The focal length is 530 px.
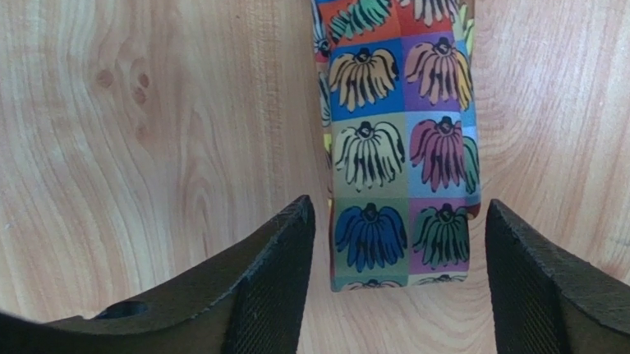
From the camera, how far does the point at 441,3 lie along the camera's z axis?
0.435 ft

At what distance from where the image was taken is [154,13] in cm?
15.9

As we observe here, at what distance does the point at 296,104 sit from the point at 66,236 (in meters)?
0.091

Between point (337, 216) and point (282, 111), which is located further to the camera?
point (282, 111)

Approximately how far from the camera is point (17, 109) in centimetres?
17.6

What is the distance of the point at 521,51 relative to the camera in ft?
0.494

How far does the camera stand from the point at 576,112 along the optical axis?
0.156m

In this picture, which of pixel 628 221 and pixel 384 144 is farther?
pixel 628 221

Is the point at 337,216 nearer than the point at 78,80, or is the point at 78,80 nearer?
the point at 337,216

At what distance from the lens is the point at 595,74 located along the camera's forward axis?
0.151 metres

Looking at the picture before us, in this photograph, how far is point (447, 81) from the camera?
13.2 centimetres

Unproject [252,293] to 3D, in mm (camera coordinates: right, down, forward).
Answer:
(-10, 19, 90)

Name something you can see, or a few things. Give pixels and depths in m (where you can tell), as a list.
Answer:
- wooden table (55, 92): 0.172 m
- bright flower tie (401, 104)

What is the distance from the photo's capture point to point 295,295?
0.410 ft

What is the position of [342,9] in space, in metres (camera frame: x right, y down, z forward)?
(0.007, -0.044, 0.139)

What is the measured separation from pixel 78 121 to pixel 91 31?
0.029m

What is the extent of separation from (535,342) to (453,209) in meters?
0.050

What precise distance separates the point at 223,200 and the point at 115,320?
108 mm
